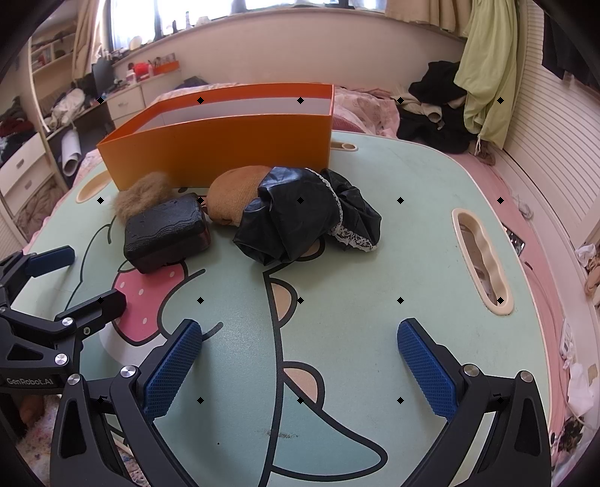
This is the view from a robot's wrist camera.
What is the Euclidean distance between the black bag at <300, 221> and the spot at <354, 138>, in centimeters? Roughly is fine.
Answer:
21
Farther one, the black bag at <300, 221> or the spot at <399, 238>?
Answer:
spot at <399, 238>
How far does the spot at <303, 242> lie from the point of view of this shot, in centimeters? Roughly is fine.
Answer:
12
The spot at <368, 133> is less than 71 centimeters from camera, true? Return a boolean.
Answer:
True
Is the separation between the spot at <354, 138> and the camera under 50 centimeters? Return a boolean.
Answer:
True
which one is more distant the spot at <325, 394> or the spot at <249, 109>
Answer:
spot at <249, 109>
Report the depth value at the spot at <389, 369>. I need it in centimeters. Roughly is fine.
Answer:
10
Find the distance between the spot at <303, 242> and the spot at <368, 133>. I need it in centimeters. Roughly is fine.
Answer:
58
